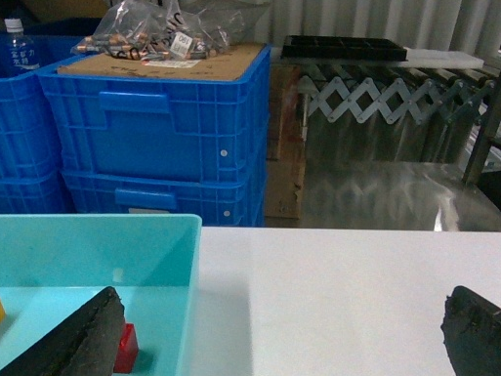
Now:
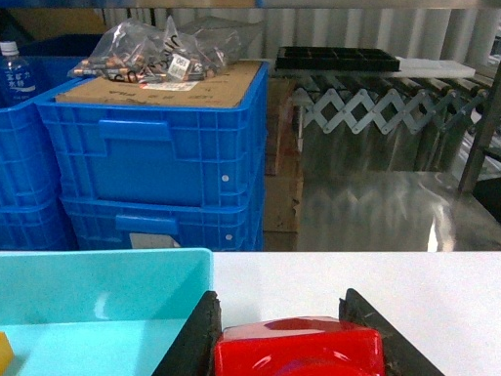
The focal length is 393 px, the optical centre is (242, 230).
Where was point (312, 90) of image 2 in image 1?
[318, 79]
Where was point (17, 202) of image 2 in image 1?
[18, 174]
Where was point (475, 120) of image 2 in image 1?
[482, 112]
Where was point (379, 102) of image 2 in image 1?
[385, 91]
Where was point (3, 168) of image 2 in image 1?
[4, 139]
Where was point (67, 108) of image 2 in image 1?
[68, 80]
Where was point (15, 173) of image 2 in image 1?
[16, 144]
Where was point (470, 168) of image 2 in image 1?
[475, 158]
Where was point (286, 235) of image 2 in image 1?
[287, 221]
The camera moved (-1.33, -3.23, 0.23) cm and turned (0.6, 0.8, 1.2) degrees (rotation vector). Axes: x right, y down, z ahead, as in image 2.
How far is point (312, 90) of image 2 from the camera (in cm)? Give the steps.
Same point in image 1: (318, 79)
Lens distortion: small
Corrected for the turn = (318, 79) rotated by (-0.6, -0.8, -1.2) degrees = (309, 83)
Shift in y = 83 - 90 = -7 px, too small to triangulate
Depth ~ 143.6 cm
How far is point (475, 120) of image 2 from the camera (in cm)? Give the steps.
Same point in image 1: (482, 112)
Lens distortion: small
Corrected for the turn = (482, 112) rotated by (-0.6, -0.8, -1.2) degrees = (471, 113)
Shift in y = 113 - 120 = -7 px, too small to triangulate
Depth ~ 145.7 cm
